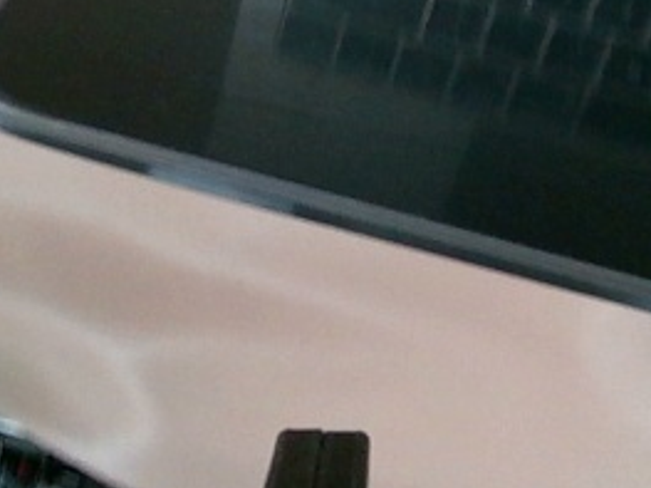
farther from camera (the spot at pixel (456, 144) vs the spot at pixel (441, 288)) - the spot at pixel (441, 288)
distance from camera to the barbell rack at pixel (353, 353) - not in the image
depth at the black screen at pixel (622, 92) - 16.6 cm
